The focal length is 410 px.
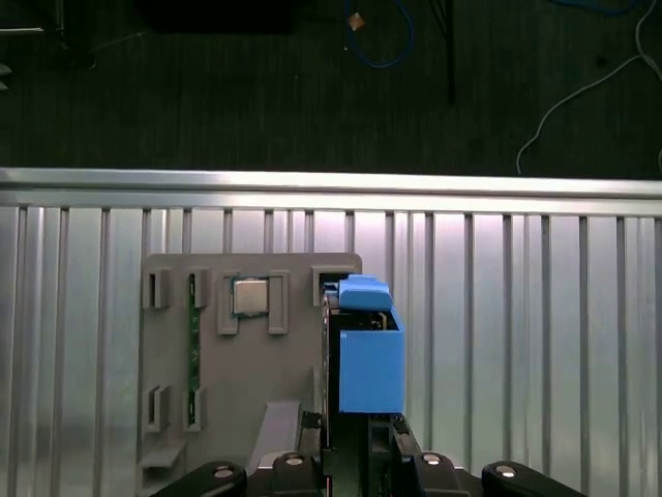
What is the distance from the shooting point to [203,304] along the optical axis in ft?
1.23

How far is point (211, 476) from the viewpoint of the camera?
101mm

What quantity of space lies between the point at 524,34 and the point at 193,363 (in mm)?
1414

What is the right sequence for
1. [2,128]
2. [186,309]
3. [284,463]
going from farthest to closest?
[2,128], [186,309], [284,463]

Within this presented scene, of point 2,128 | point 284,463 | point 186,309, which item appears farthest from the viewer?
point 2,128

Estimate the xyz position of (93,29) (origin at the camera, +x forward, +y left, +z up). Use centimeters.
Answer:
(122.6, 72.1, 67.7)

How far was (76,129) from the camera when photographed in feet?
3.99

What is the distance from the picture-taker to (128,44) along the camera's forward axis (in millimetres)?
1228

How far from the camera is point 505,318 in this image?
1.337 feet

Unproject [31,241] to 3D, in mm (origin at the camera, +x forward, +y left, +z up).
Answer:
(391, 290, 11)

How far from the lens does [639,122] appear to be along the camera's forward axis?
1.28 meters

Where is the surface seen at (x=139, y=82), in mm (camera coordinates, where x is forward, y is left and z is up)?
(1225, 581, 516)

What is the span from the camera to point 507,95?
4.162 feet

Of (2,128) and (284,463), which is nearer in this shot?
(284,463)

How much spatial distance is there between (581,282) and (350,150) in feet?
3.00

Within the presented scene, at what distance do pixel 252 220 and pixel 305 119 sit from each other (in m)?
0.92

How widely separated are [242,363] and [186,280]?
9.5cm

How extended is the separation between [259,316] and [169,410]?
0.396 ft

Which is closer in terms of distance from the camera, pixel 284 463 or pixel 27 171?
pixel 284 463

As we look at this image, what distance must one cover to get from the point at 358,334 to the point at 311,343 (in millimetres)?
275

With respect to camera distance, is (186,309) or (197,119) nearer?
(186,309)

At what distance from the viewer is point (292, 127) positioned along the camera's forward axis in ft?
4.05

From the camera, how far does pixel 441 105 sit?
1256mm
